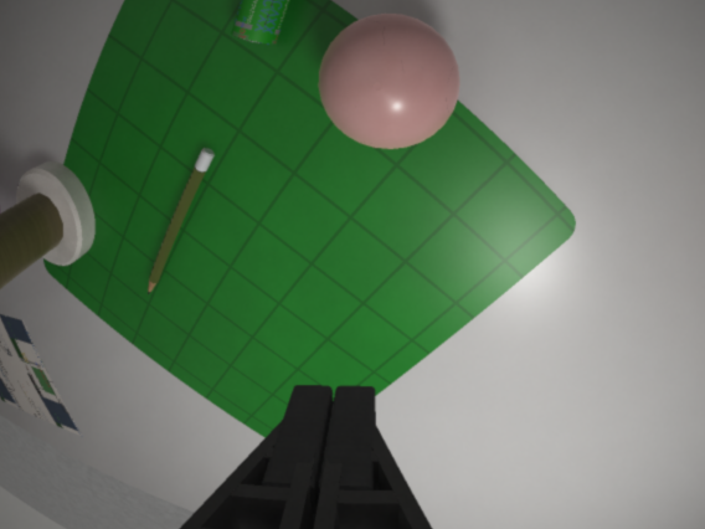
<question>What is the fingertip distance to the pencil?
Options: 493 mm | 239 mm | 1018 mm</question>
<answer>239 mm</answer>
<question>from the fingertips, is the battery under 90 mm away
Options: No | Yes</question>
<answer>No</answer>
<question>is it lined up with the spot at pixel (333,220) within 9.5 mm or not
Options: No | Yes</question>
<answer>No</answer>
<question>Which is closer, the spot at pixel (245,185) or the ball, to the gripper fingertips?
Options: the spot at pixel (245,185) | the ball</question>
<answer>the ball</answer>
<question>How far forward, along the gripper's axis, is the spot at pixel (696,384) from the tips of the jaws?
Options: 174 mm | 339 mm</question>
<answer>174 mm</answer>
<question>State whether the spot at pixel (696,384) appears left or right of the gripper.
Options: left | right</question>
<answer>right</answer>
